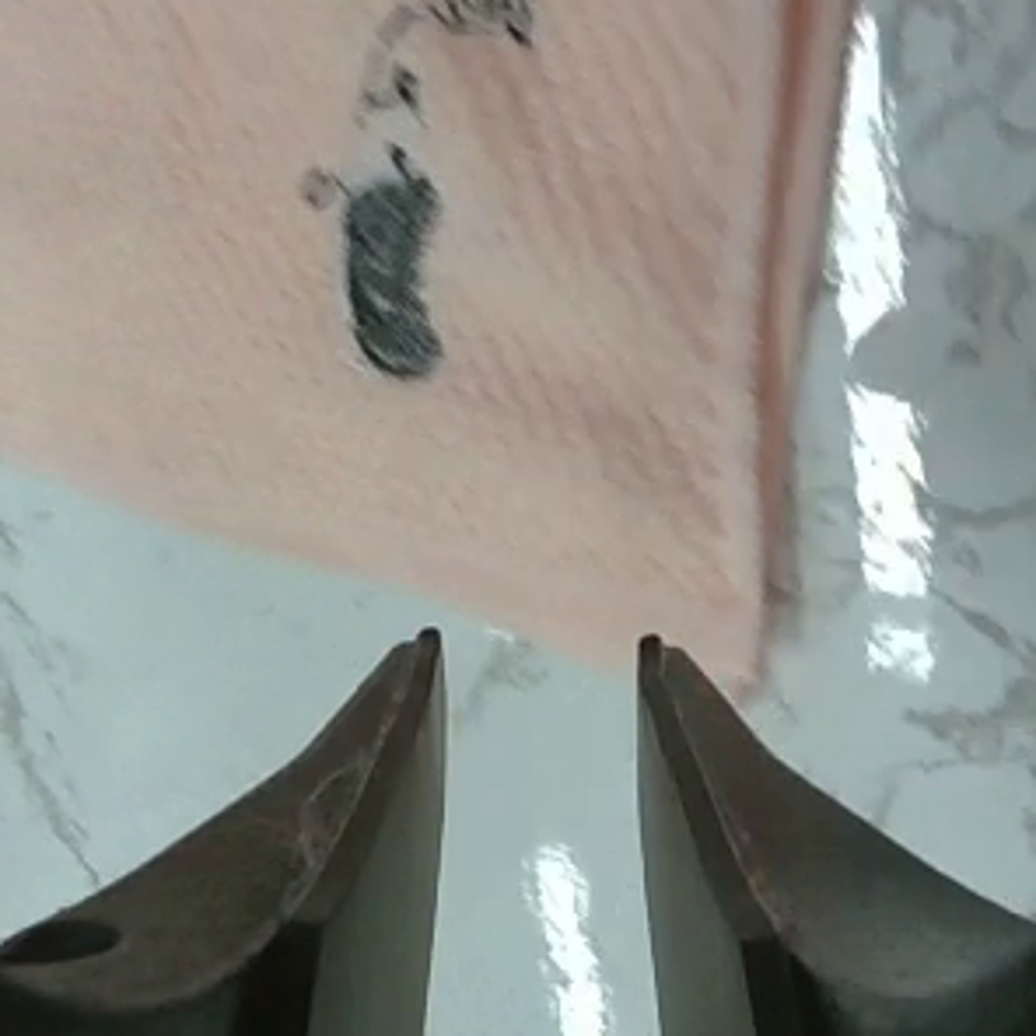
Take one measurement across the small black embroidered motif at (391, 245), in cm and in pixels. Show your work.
True size ≈ 3.4 cm
Edge pixels: (390, 173), (395, 376)
Size in pixels = √((395 − 390)² + (376 − 173)²) = 203 px
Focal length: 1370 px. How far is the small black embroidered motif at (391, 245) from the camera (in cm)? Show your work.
Depth = focal length × true size ÷ size in pixels = 1370 × 3.4 ÷ 203 = 22.9 cm
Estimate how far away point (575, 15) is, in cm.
19.2
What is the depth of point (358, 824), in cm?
9.4
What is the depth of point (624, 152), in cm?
19.5
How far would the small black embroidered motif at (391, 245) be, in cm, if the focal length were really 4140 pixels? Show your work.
Depth = focal length × true size ÷ size in pixels = 4140 × 3.4 ÷ 203 = 69.3 cm
